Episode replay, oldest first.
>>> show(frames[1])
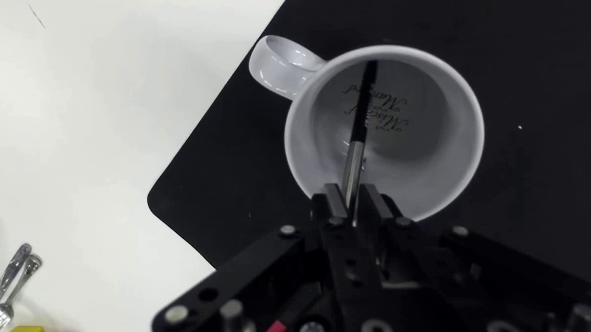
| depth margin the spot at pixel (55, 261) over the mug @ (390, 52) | 25.0 cm |
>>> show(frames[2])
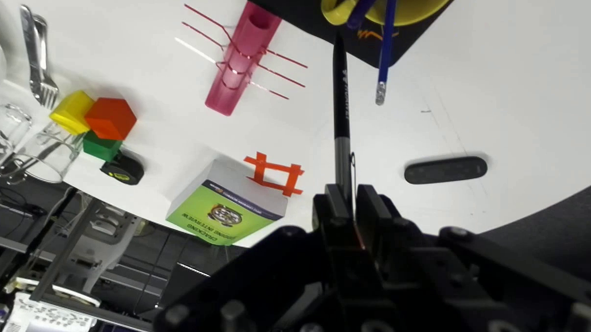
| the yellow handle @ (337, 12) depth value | 28.2 cm |
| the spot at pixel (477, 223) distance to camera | 64.6 cm |
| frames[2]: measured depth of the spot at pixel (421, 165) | 53.5 cm |
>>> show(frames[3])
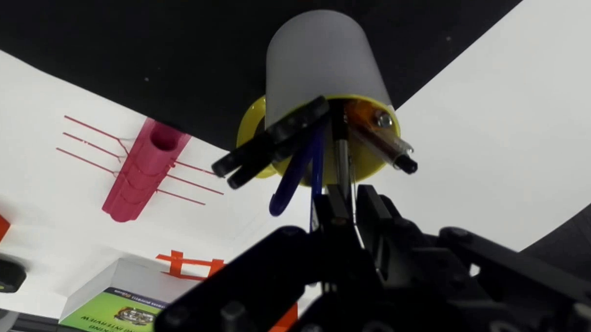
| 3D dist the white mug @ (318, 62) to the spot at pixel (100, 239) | 44.7 cm |
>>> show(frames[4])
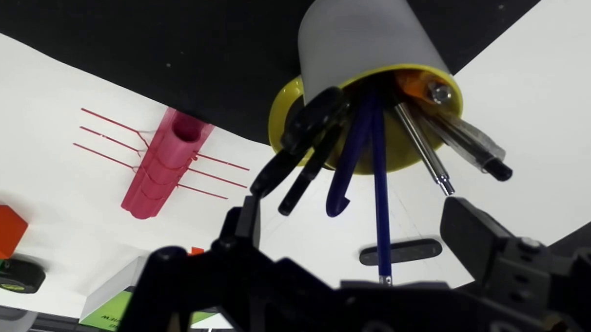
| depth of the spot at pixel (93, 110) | 29.4 cm |
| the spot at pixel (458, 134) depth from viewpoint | 15.9 cm |
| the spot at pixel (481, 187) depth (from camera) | 39.1 cm |
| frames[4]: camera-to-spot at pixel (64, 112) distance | 29.6 cm |
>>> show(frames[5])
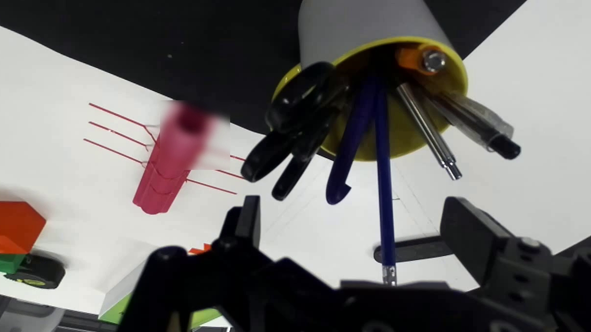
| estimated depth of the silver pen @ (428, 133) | 17.7 cm |
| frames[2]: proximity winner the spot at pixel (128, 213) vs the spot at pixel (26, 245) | The spot at pixel (128, 213) |
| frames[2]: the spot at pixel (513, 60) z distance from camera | 38.1 cm |
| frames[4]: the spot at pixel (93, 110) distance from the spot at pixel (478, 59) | 32.7 cm |
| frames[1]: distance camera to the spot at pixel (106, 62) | 27.8 cm |
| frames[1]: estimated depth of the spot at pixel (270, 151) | 27.6 cm |
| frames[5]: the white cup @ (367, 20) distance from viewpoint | 15.8 cm |
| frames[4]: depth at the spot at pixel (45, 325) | 297.4 cm |
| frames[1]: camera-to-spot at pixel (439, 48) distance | 22.5 cm |
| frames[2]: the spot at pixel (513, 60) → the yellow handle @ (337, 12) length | 23.1 cm |
